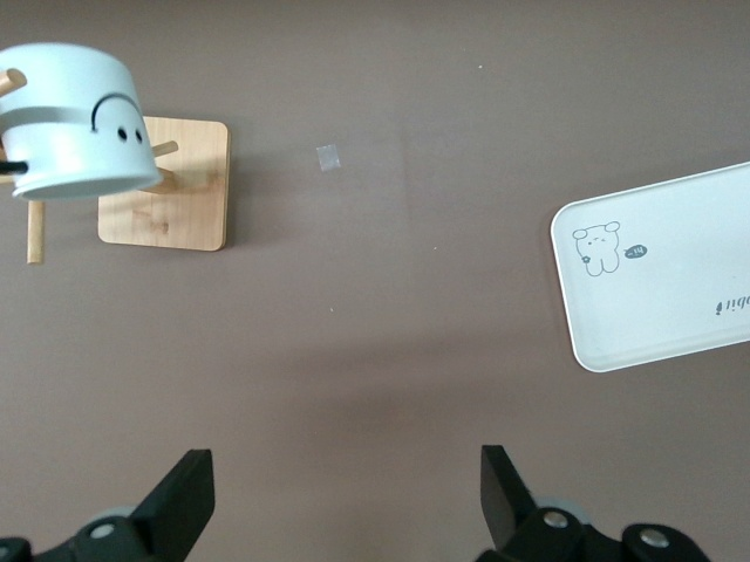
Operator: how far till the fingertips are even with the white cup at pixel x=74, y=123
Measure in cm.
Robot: 15.2
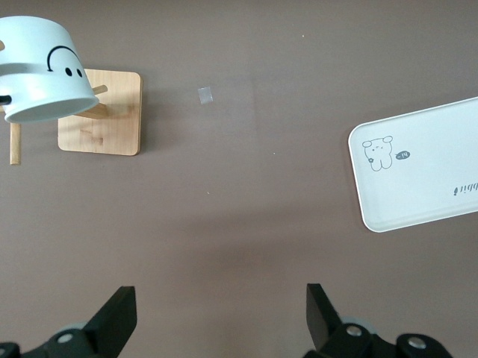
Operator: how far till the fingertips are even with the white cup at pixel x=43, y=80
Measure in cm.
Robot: 14.6
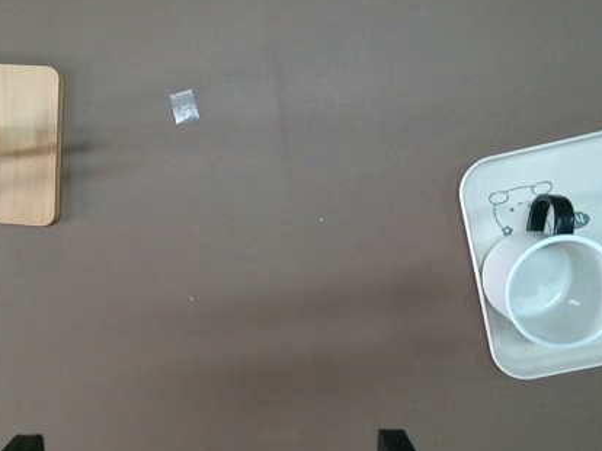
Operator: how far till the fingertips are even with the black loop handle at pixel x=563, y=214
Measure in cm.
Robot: 31.3
